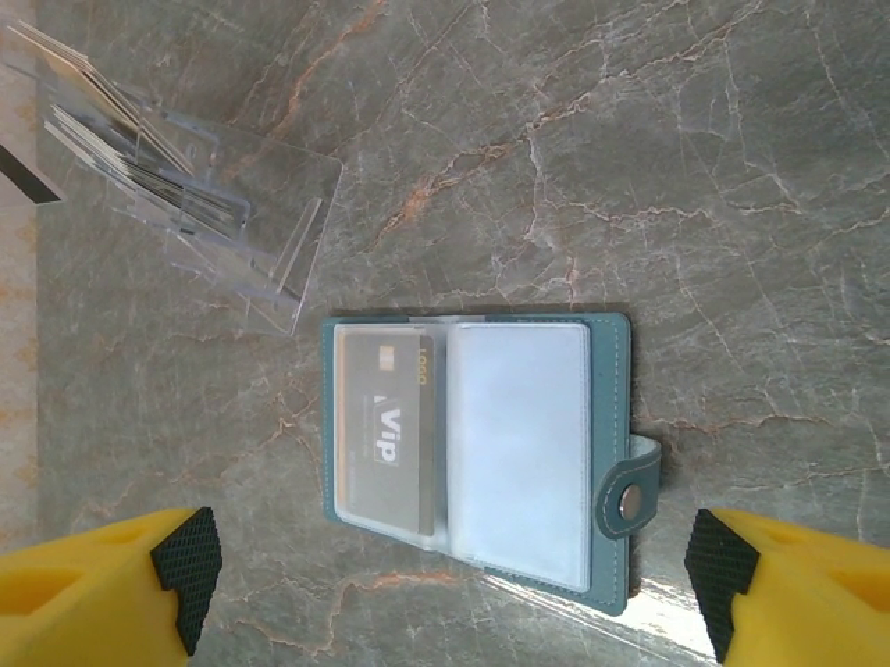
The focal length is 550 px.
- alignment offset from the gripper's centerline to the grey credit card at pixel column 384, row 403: Left: 3 cm / down: 6 cm.
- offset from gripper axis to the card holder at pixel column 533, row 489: Right: 3 cm / down: 7 cm.
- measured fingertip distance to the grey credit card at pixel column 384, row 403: 15 cm.
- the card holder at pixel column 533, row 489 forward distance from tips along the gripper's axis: 9 cm.
